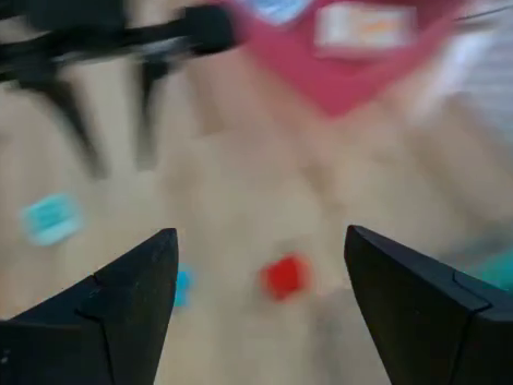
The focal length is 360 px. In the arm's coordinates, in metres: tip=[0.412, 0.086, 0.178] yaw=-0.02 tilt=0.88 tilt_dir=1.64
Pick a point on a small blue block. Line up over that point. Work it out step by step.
Small blue block: at (49, 216)
Where the gripper would land: (275, 333)
Offset right in the image ≈ -0.187 m
Offset up in the image ≈ 0.090 m
Image right, in the arm's axes = (cos(yaw), sin(yaw)) = (cos(-0.02), sin(-0.02)) = (1.000, -0.020)
Image up, in the arm's axes = (-sin(yaw), cos(yaw)) = (0.020, 1.000)
Move = offset right · image right + offset up · image up = -0.187 · (1.000, -0.020) + 0.090 · (0.020, 1.000) = (-0.185, 0.094) m
New position = tip + move = (0.412, 0.086) + (-0.185, 0.094) = (0.227, 0.180) m
Length of the move = √((-0.185)² + 0.094²) = 0.208 m
Lined up already (within 0.02 m)? 0.208 ≥ 0.02, so no
